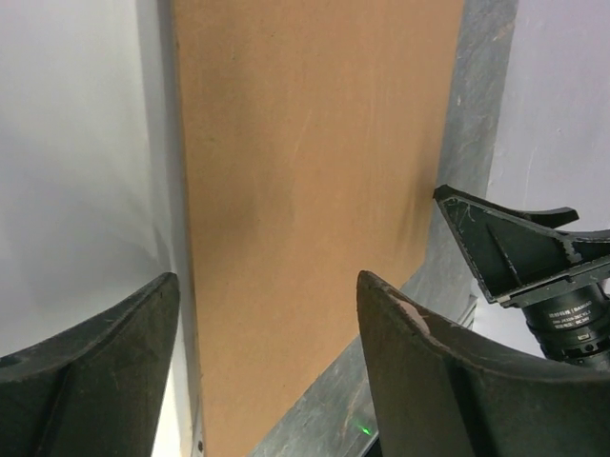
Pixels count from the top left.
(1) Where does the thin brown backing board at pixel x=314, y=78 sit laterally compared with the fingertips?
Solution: That's 0.022 m right.
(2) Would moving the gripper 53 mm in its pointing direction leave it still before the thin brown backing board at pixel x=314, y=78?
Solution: Yes
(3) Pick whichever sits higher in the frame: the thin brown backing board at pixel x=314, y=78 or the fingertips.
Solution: The thin brown backing board at pixel x=314, y=78 is higher in the frame.
